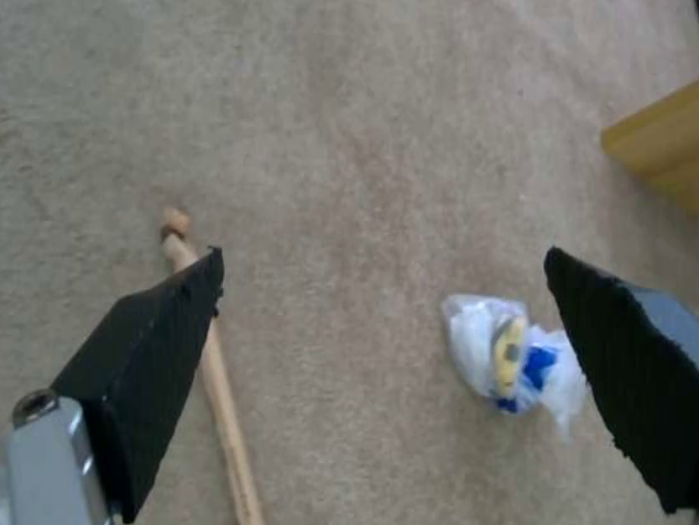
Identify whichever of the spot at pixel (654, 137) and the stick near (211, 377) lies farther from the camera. the spot at pixel (654, 137)
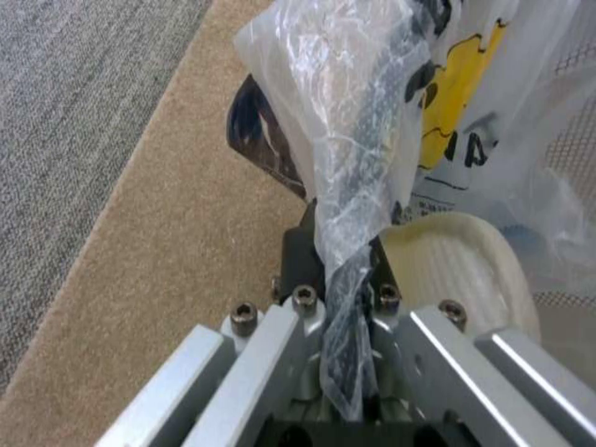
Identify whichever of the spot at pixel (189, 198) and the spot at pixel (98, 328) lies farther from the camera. the spot at pixel (189, 198)
